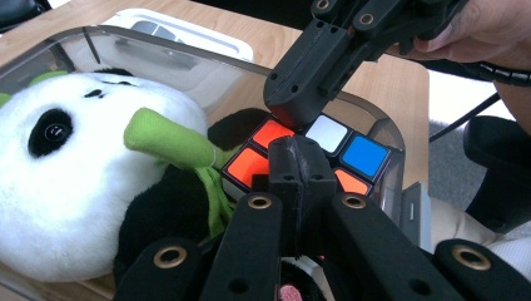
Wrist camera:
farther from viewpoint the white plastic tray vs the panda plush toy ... The white plastic tray.
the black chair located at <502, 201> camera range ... 32.0 cm.
